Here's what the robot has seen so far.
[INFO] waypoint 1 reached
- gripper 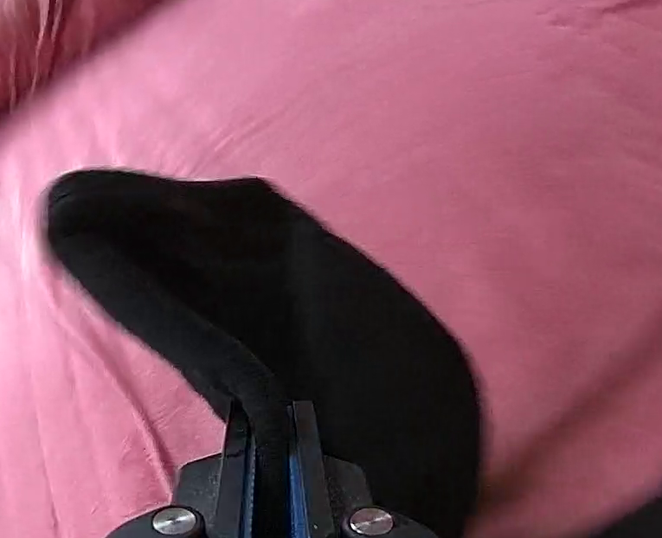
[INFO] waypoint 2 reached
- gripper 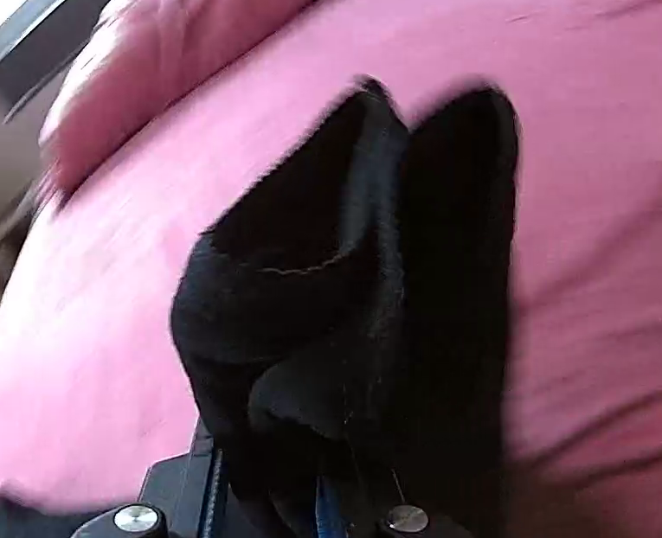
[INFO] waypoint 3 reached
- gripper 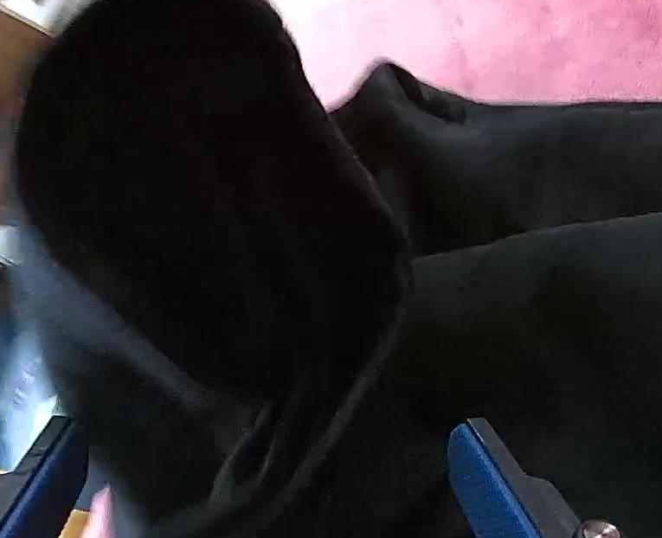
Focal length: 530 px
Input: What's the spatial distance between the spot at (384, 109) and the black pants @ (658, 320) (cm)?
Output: 13.8cm
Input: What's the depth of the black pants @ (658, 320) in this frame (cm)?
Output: 12.5cm
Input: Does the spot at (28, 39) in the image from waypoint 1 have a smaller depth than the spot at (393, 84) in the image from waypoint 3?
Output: Nope
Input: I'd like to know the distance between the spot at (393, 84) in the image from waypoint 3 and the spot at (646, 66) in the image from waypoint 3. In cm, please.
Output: 10.9cm
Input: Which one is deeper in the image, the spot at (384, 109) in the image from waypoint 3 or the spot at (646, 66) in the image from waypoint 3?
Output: The spot at (384, 109) in the image from waypoint 3
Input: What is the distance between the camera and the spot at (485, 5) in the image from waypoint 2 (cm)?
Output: 66.9cm
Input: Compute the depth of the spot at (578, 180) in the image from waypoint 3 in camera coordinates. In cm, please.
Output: 16.1cm
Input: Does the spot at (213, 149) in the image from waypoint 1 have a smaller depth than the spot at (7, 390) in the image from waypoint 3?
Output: Yep
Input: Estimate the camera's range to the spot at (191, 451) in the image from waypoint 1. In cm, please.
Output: 29.9cm
